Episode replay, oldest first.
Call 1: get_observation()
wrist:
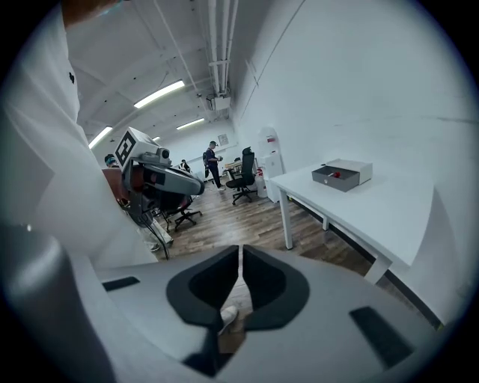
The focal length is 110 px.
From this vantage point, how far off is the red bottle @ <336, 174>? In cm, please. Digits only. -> 42.5
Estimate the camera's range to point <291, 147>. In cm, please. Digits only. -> 121.6
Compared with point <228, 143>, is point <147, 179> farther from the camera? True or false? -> false
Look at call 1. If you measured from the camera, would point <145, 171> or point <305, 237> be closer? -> point <145, 171>
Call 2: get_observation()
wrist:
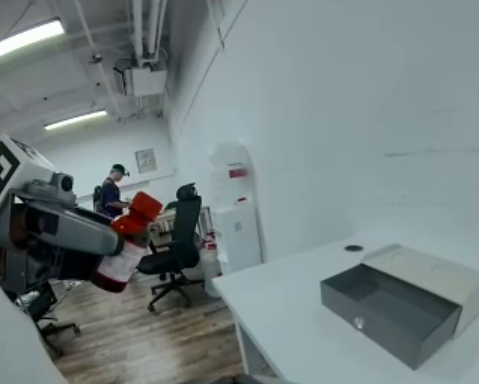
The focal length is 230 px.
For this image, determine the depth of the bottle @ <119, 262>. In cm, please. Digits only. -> 19.0
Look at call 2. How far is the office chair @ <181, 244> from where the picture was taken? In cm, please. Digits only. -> 178.6
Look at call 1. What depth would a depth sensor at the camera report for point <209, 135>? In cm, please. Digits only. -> 399.1
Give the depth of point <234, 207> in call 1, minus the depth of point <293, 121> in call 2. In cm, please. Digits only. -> 99.5
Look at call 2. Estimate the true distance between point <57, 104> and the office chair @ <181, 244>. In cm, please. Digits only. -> 334.4
